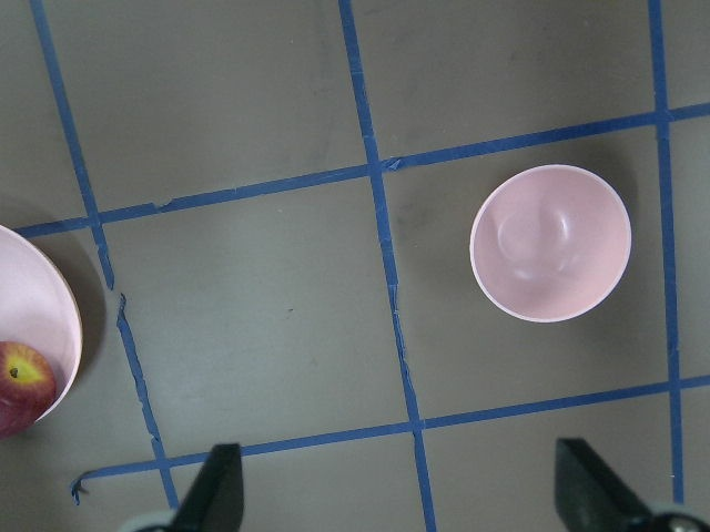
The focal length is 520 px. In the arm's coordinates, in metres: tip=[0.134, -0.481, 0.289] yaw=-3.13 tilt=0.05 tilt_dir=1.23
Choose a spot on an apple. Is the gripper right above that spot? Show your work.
Apple: at (28, 385)
Going straight down, the gripper lands at: (379, 284)
Error right in the image ≈ -0.292 m
Error up in the image ≈ -0.073 m
Image right, in the arm's axes = (cos(yaw), sin(yaw)) = (cos(-3.13), sin(-3.13)) = (-1.000, -0.012)
Image up, in the arm's axes = (-sin(yaw), cos(yaw)) = (0.012, -1.000)
Move = error right × image right + error up × image up = -0.292 × (-1.000, -0.012) + (-0.073) × (0.012, -1.000) = (0.291, 0.077) m
New position = tip + move = (0.134, -0.481) + (0.291, 0.077) = (0.425, -0.404) m
Distance to move = √(0.291² + 0.077²) = 0.301 m
Lined up (within 0.02 m)? 0.301 ≥ 0.02, so no
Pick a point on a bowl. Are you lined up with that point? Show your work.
Bowl: at (550, 235)
Going straight down, the gripper lands at: (379, 284)
Error right in the image ≈ 0.142 m
Error up in the image ≈ 0.041 m
Image right, in the arm's axes = (cos(yaw), sin(yaw)) = (cos(-3.13), sin(-3.13)) = (-1.000, -0.012)
Image up, in the arm's axes = (-sin(yaw), cos(yaw)) = (0.012, -1.000)
Move = error right × image right + error up × image up = 0.142 × (-1.000, -0.012) + 0.041 × (0.012, -1.000) = (-0.142, -0.043) m
New position = tip + move = (0.134, -0.481) + (-0.142, -0.043) = (-0.008, -0.524) m
Distance to move = √((-0.142)² + (-0.043)²) = 0.148 m
Lined up (within 0.02 m)? 0.148 ≥ 0.02, so no
